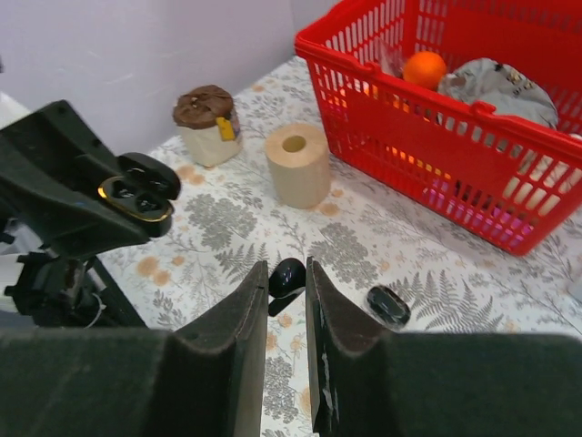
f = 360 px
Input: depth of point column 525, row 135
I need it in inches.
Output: 14.2 inches.
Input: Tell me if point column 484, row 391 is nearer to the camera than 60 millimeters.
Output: Yes.
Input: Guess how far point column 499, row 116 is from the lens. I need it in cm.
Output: 36.8 centimeters.
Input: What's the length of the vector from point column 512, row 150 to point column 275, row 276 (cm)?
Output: 37.7 centimeters.
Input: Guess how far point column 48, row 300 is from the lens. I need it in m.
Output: 0.458 meters.
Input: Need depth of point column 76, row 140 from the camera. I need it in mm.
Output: 266 millimeters.
